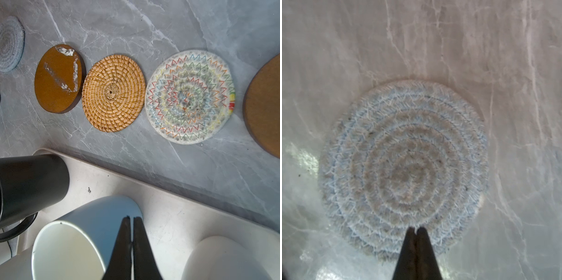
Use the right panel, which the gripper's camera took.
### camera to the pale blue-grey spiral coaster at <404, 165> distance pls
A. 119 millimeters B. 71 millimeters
A

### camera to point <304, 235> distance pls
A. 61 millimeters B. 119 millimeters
B

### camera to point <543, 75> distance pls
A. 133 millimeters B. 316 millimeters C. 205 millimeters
A

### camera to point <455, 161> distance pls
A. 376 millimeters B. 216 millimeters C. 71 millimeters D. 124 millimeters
D

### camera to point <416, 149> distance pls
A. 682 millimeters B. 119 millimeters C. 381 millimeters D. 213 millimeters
B

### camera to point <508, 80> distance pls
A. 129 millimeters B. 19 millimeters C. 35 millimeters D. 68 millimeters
A

